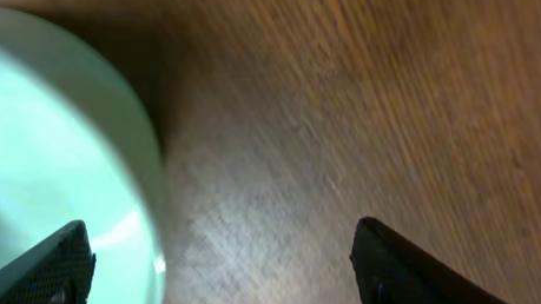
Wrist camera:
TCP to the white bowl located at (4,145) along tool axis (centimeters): 4.1
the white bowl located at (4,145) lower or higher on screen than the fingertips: higher
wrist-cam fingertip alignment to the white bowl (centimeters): left 7.6; up 0.2
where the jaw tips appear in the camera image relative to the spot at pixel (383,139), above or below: below
